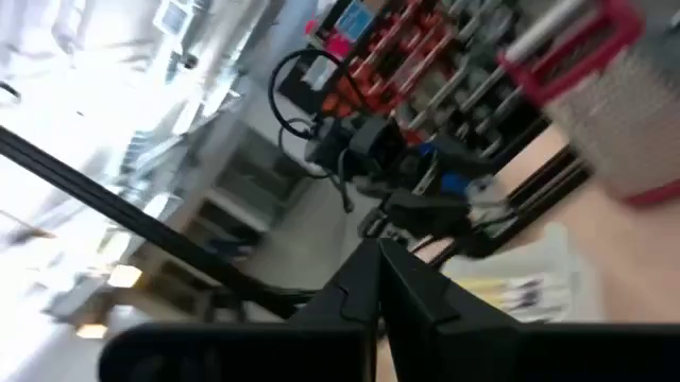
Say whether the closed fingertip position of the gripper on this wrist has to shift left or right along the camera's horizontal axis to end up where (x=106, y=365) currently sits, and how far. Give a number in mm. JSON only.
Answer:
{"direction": "left", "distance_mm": 36}

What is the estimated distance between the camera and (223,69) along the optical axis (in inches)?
183.87

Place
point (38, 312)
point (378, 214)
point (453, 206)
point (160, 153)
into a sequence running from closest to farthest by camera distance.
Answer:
point (453, 206)
point (378, 214)
point (38, 312)
point (160, 153)

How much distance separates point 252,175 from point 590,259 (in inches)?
187.84

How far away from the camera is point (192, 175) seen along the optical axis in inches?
182.96

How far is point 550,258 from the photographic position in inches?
16.80

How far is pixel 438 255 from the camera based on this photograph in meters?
0.69

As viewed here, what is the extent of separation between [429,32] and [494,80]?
0.46 meters

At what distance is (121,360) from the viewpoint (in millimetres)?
36

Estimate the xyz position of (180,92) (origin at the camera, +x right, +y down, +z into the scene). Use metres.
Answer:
(-2.043, -1.288, 4.335)

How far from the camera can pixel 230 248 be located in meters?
4.69

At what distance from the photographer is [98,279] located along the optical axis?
3.83 m

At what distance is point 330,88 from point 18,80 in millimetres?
2397

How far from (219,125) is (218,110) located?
0.22 m

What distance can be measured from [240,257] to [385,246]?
490.9cm

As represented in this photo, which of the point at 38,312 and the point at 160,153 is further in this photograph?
the point at 160,153

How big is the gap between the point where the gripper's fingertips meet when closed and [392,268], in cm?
2.7

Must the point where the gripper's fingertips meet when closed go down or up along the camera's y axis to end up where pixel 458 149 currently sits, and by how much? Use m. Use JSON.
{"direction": "up", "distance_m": 0.065}

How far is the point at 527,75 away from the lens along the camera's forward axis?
1.256 ft

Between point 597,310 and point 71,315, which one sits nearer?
point 597,310

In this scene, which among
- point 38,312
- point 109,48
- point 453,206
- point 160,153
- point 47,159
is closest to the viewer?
point 453,206

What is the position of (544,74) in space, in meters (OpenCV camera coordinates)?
(0.224, -0.133, 0.378)

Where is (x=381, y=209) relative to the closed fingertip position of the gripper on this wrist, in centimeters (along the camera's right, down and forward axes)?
(3.1, -0.3, 24.3)

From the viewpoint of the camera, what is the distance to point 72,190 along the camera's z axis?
59.4 centimetres

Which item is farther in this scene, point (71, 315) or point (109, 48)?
point (71, 315)

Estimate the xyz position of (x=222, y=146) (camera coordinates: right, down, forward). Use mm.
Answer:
(-1665, -667, 4814)

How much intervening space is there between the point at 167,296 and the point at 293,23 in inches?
155.70
